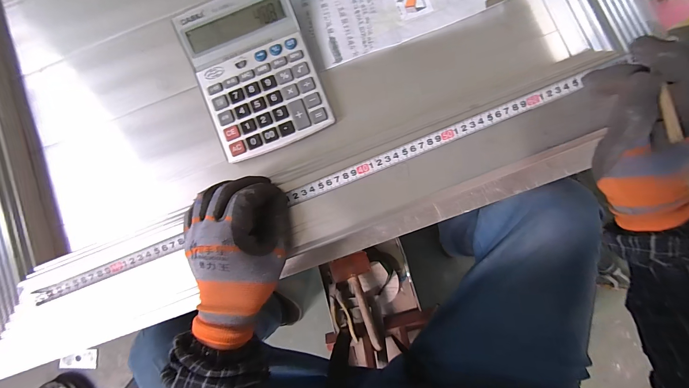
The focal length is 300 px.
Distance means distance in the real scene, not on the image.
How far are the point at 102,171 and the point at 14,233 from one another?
0.434 ft

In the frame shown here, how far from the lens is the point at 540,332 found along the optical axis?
0.408 meters

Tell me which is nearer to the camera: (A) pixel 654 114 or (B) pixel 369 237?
(A) pixel 654 114

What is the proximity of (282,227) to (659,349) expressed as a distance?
40.7 centimetres

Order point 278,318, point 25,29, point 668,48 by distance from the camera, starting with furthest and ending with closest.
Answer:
1. point 278,318
2. point 25,29
3. point 668,48

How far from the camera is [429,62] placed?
1.250 feet

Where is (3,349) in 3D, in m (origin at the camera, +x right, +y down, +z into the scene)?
(-0.421, 0.192, 0.373)

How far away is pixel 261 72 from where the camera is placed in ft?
1.242

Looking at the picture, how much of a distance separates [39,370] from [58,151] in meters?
0.945

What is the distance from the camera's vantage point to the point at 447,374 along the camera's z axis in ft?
1.345

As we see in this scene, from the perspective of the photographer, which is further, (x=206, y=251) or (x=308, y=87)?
(x=308, y=87)

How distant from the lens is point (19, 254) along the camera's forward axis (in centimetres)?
37.2

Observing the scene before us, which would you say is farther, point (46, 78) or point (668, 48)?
point (46, 78)

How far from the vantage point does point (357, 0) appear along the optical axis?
0.402 meters

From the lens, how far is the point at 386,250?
85.3cm

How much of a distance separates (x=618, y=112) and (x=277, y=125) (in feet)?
1.119

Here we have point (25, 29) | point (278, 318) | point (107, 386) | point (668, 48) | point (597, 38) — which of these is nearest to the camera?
point (668, 48)

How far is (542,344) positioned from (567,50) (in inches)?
15.11

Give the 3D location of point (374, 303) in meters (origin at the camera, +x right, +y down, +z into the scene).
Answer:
(0.081, 0.294, 0.811)

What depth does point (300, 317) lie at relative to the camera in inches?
36.31

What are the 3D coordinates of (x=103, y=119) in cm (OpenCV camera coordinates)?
(-38.8, -12.0, 48.6)

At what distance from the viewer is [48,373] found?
949 mm

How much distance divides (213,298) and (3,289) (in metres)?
0.304
